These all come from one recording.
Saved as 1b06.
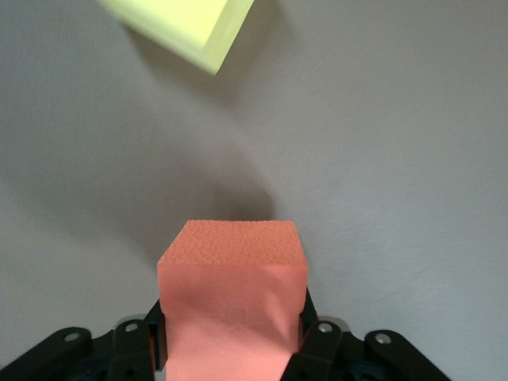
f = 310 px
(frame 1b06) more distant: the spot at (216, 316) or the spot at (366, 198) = The spot at (366, 198)
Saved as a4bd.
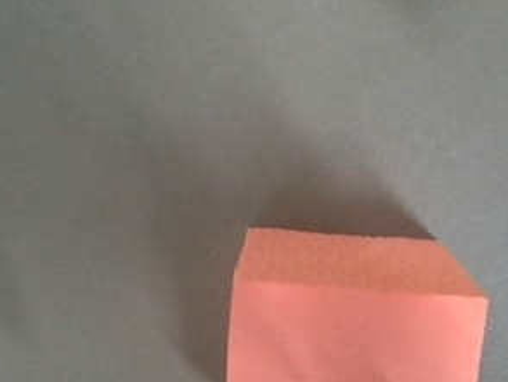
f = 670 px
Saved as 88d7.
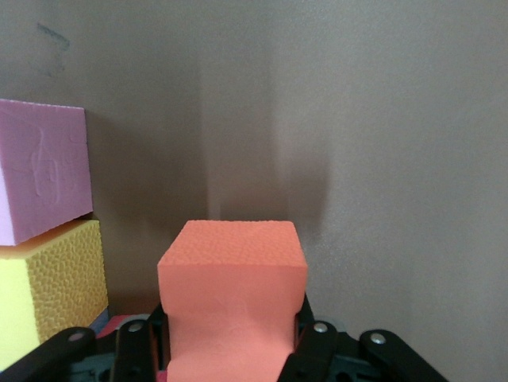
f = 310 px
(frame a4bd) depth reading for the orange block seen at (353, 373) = 15 cm
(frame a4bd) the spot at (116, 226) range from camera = 21 cm
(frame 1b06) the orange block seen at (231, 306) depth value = 12 cm
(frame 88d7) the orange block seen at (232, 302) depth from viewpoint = 12 cm
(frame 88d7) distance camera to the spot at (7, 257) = 14 cm
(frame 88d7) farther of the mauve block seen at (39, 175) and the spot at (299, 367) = The mauve block seen at (39, 175)
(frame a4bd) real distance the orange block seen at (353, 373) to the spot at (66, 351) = 11 cm
